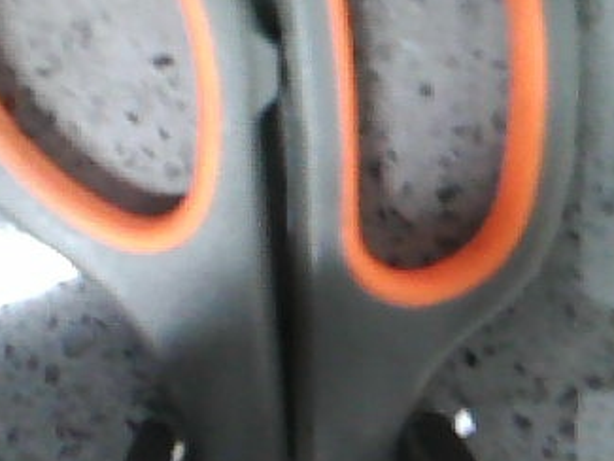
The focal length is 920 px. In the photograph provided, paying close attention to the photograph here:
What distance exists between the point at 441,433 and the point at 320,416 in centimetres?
1.6

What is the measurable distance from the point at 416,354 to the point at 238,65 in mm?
41

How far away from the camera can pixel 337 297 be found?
111 mm

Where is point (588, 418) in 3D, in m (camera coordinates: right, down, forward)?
(0.039, 0.026, 0.131)

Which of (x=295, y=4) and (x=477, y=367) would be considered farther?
(x=477, y=367)

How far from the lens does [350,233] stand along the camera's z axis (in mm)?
111

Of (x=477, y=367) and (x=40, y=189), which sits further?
(x=477, y=367)

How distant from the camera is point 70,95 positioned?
0.375ft

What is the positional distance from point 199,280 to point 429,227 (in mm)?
31

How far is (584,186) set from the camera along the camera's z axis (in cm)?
12.5

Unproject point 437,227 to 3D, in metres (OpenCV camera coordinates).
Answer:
(0.017, 0.000, 0.120)

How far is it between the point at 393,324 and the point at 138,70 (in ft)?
0.145

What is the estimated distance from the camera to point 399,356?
0.114 meters

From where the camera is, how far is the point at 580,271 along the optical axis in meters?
0.127

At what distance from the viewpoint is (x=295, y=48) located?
0.353ft

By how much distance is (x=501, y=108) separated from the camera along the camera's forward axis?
11.8 cm

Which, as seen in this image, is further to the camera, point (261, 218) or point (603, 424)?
point (603, 424)

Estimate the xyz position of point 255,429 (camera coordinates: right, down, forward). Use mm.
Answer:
(-6, 25, 114)

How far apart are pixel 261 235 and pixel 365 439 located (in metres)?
0.029

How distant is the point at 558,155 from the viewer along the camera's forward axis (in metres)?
0.114
